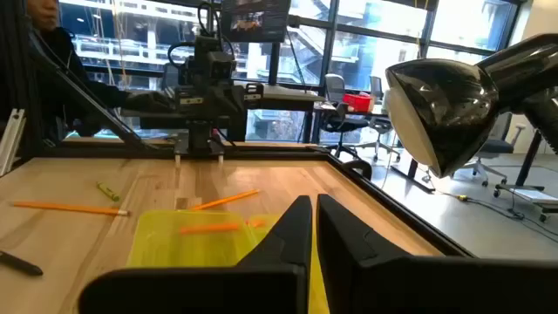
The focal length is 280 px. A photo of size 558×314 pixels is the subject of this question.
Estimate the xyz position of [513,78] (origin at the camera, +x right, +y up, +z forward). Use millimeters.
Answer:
(209, 73, 256)

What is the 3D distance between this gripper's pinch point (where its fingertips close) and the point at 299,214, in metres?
0.024

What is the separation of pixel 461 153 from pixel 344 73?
361.3 centimetres

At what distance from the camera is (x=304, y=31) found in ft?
11.082

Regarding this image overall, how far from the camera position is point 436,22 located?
3.719 m

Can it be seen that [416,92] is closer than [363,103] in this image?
Yes

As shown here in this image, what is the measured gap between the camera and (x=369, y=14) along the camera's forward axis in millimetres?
3492

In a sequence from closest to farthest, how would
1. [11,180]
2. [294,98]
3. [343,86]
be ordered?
[11,180] < [294,98] < [343,86]

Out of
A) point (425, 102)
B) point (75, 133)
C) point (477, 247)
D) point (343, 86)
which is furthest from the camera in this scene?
point (343, 86)

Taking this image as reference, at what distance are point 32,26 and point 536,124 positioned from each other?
2.911ft

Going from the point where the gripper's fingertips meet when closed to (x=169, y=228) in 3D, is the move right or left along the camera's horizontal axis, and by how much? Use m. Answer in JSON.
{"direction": "left", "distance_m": 0.168}

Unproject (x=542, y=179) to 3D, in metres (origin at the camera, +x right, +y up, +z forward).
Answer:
(3.371, -0.273, 3.655)

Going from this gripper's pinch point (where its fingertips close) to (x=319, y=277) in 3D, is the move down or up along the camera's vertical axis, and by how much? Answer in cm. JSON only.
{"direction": "down", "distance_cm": 13.7}

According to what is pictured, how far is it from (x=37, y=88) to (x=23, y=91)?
0.073 ft

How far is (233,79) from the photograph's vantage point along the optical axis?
0.609m

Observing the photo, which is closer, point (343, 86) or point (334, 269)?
point (334, 269)

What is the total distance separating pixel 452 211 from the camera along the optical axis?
2713 millimetres

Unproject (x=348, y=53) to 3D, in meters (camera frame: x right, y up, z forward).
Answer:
(0.809, 1.324, 3.569)

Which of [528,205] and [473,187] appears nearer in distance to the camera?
[528,205]

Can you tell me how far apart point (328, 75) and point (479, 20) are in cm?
242.8

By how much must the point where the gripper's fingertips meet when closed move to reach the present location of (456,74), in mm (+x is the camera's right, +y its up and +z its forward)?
(147, 95, 148)

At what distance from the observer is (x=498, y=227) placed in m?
2.503

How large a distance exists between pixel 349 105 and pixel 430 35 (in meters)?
1.882

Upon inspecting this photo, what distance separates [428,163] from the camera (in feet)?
0.899

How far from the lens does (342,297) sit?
6.8 centimetres

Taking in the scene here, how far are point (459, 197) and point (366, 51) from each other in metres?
2.069

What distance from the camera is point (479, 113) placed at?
0.247m
